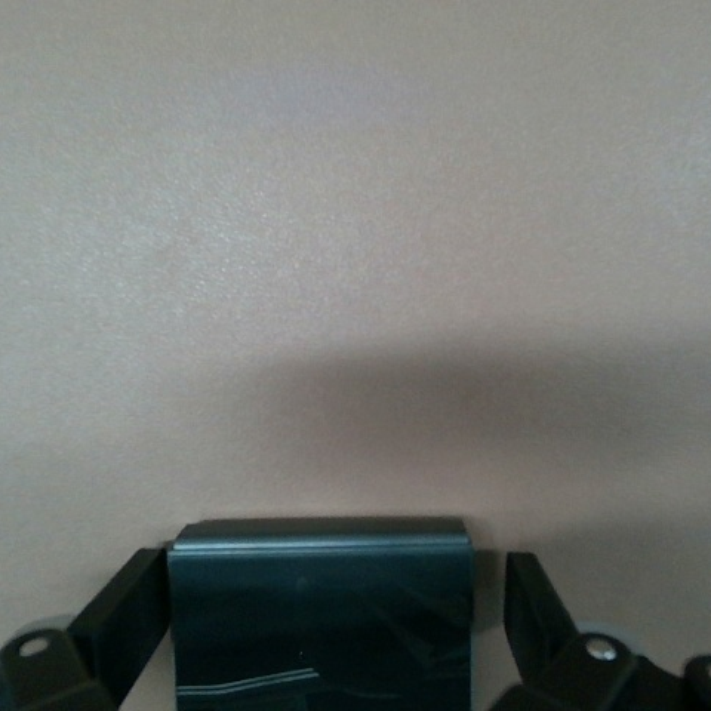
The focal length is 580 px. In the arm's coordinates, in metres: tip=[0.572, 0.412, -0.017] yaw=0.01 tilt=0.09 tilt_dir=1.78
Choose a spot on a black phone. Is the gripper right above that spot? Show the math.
Black phone: at (325, 608)
Spot straight below the gripper: (342, 566)
Gap right in the image ≈ -0.001 m
Gap up in the image ≈ 0.004 m
Image right, in the arm's axes = (cos(yaw), sin(yaw)) = (cos(0.01), sin(0.01)) = (1.000, 0.010)
Image up, in the arm's axes = (-sin(yaw), cos(yaw)) = (-0.010, 1.000)
Move = gap right * image right + gap up * image up = -0.001 * (1.000, 0.010) + 0.004 * (-0.010, 1.000) = (-0.001, 0.004) m
New position = tip + move = (0.572, 0.412) + (-0.001, 0.004) = (0.571, 0.416) m
Distance to move = sqrt((-0.001)^2 + 0.004^2) = 0.004 m
Lined up (within 0.02 m)? 0.004 < 0.02, so yes
